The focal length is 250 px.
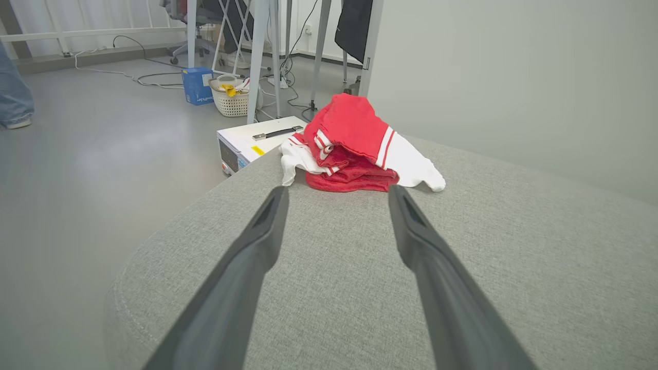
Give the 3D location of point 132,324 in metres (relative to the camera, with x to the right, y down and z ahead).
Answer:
(-0.145, 0.110, 0.179)

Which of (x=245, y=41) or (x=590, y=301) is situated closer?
(x=590, y=301)

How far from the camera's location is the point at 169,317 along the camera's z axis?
7.24 inches

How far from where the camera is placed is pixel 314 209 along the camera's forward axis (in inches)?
11.14

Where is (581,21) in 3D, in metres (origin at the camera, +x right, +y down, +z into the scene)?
(0.488, -0.299, 0.447)

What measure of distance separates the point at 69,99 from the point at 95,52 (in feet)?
2.64

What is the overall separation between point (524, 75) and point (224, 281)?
69.9 centimetres

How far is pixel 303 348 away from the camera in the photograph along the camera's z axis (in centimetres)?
17.7

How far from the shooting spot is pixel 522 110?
56.2cm

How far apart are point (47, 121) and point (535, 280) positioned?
194.0 cm

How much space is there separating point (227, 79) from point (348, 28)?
34.31 inches

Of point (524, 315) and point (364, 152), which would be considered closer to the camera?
point (524, 315)

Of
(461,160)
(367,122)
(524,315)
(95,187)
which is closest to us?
(524,315)

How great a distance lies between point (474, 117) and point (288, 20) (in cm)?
195.5

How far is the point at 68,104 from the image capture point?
137.5 cm

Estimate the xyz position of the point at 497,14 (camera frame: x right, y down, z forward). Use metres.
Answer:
(0.357, -0.343, 0.508)

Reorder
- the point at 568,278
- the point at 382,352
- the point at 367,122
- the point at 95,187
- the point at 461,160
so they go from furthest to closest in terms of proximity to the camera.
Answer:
the point at 95,187 → the point at 461,160 → the point at 367,122 → the point at 568,278 → the point at 382,352

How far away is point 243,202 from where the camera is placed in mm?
290

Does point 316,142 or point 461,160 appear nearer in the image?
point 316,142

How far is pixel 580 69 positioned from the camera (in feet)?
1.57

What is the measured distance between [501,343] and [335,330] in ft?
0.52

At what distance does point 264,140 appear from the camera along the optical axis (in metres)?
0.79

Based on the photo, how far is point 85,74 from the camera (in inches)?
71.25
